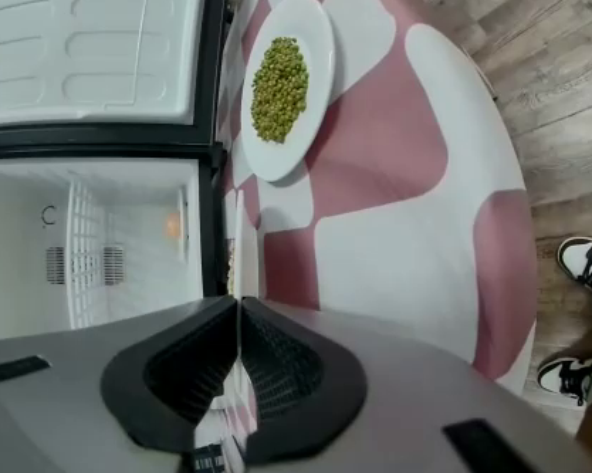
Of the point at (107, 267) and the point at (87, 321), the lower depth value goes to the point at (87, 321).
The camera's distance to the point at (142, 311) comes out to 16.7 inches.
Measured from the camera, the point at (145, 294) is 16.9 inches away.
The Euclidean distance from the point at (107, 267) to the point at (87, 321) measures 5.8 inches.
The z-distance from the camera to the point at (56, 77) is 4.7 inches.
Seen from the camera, the point at (92, 226) lies at a depth of 12.6 inches.
The depth of the point at (57, 111) is 5.4 inches.
